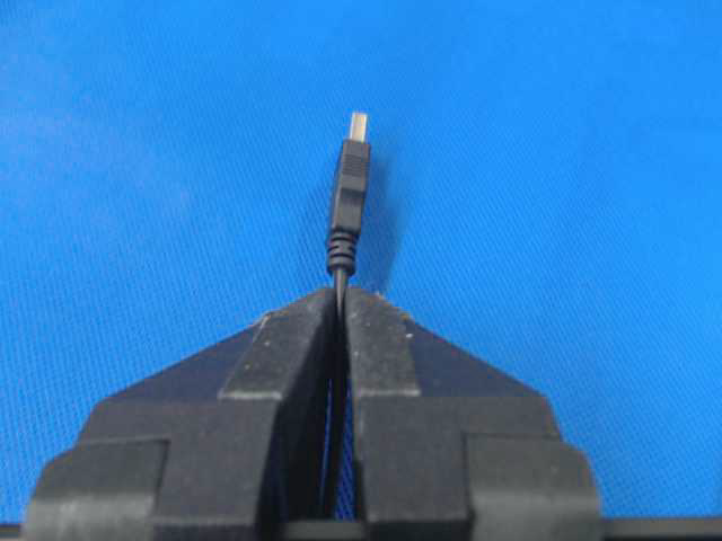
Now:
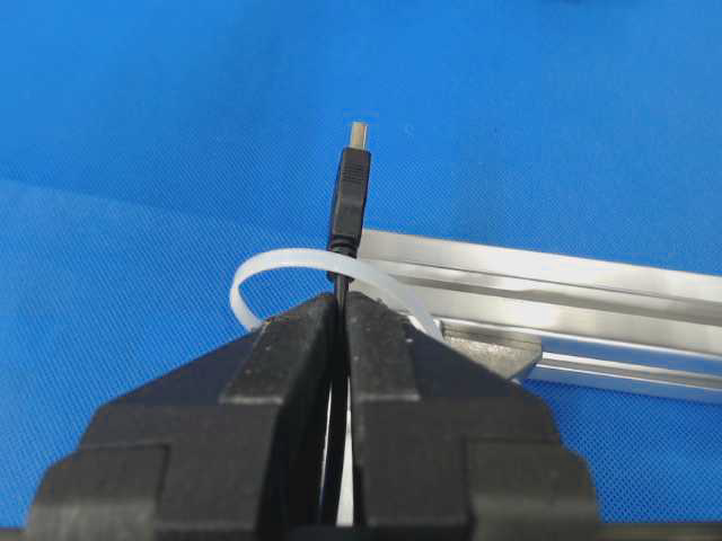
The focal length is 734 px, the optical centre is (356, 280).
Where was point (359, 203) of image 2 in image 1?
moved
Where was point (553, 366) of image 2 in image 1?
out of view
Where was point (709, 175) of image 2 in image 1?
out of view
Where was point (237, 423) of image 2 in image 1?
on the gripper
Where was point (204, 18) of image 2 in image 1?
out of view
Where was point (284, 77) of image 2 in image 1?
out of view
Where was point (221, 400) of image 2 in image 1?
on the gripper
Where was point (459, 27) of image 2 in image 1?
out of view
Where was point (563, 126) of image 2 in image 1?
out of view
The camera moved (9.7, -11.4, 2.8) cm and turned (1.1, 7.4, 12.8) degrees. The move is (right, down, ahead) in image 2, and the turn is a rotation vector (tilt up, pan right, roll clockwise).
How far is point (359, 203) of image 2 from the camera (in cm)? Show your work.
Match in image 1: it moved, so can't triangulate
Depth ≈ 16.6 cm
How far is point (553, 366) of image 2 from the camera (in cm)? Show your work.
Match in image 1: out of view, so can't triangulate
Depth ≈ 19.7 cm
